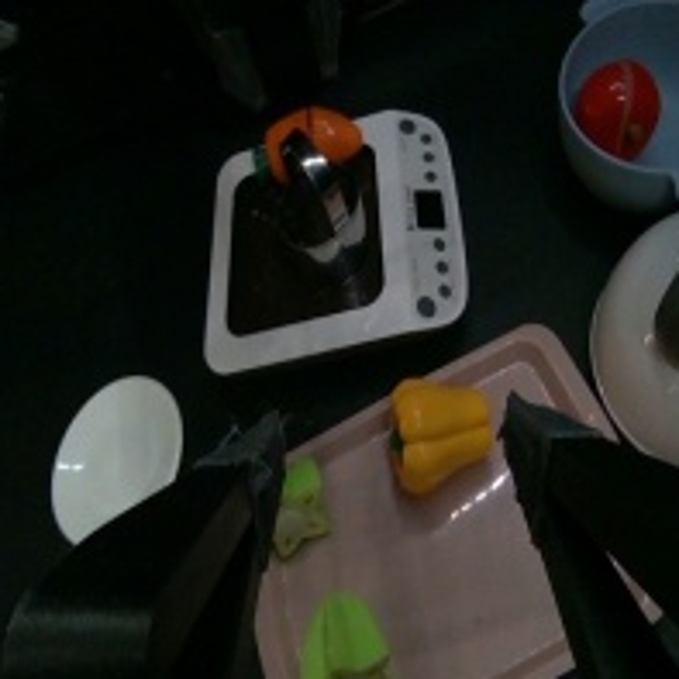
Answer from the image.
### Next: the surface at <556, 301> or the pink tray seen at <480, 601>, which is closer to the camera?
The pink tray seen at <480, 601> is nearer.

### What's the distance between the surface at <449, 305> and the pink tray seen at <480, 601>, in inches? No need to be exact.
Close to 5 in.

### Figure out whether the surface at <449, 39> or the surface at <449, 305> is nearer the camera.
The surface at <449, 305> is nearer the lens.

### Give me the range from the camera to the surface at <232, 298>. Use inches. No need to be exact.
The camera is 15 in from the surface at <232, 298>.

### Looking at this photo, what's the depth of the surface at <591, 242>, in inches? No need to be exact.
About 14 in.

